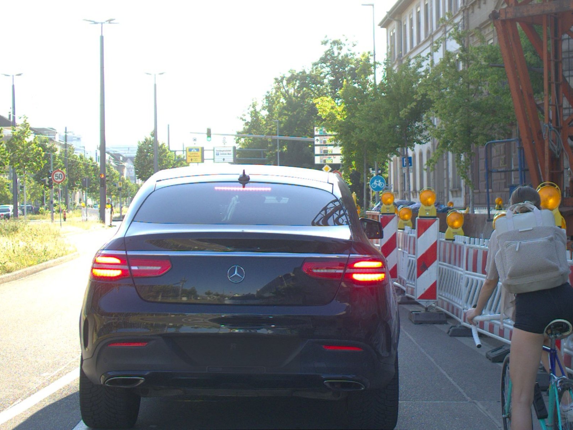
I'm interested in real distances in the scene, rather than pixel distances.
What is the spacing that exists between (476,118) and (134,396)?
23.8 metres

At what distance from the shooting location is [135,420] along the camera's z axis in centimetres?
759

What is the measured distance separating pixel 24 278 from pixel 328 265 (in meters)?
16.0

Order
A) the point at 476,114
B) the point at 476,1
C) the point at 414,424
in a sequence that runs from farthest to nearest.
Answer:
1. the point at 476,1
2. the point at 476,114
3. the point at 414,424

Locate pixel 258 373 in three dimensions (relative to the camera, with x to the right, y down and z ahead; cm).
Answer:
(-16, 89, 695)

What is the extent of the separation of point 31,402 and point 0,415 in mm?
486

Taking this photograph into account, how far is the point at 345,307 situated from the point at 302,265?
352mm

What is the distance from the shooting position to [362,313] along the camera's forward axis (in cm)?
702

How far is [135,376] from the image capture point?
23.2ft

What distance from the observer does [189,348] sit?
7009 mm

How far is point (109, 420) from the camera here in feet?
25.1

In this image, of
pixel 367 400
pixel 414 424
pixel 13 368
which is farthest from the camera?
pixel 13 368

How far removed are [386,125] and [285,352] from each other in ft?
119

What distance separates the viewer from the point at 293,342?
6997 millimetres

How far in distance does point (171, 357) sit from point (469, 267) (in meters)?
8.60

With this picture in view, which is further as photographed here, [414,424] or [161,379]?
[414,424]

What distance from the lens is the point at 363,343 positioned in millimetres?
7028

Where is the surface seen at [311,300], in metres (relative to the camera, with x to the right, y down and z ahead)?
(0.14, 0.48, 6.97)

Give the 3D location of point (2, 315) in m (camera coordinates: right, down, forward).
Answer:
(-3.58, 1.26, 15.52)

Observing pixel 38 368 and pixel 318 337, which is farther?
pixel 38 368

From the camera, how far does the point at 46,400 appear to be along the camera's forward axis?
920 cm

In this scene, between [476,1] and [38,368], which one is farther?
[476,1]

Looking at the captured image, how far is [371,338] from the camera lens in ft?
23.1
